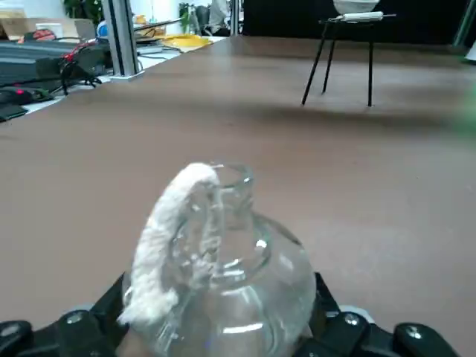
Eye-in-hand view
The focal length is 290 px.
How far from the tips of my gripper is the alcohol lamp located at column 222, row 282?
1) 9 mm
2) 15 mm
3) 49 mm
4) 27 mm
3)
